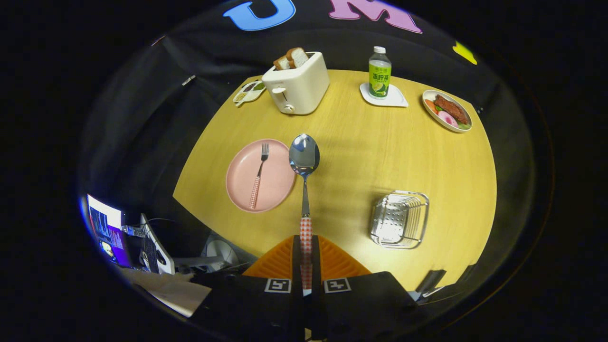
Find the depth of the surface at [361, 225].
The camera is 29.1 cm from the surface at [361, 225].

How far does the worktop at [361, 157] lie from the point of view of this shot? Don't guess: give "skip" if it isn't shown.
34.5 cm from the camera.

